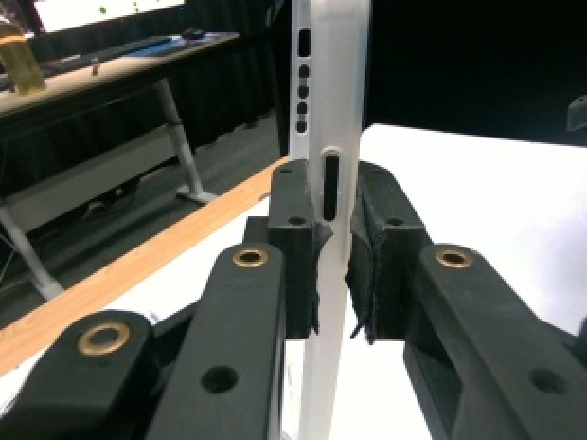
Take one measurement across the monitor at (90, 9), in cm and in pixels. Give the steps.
Physical size: about 47.3 cm
Opposite edges: (35, 9), (165, 9)
Size in pixels = 165 - 35 = 130 px
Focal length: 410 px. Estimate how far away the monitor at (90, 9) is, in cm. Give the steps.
Depth = focal length * physical size / size in pixels = 410 * 47.3 / 130 = 149.2 cm
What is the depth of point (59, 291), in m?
1.565
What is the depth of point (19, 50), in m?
1.058
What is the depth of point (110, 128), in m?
1.879
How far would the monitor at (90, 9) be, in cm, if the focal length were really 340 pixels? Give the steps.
Depth = focal length * physical size / size in pixels = 340 * 47.3 / 130 = 123.7 cm
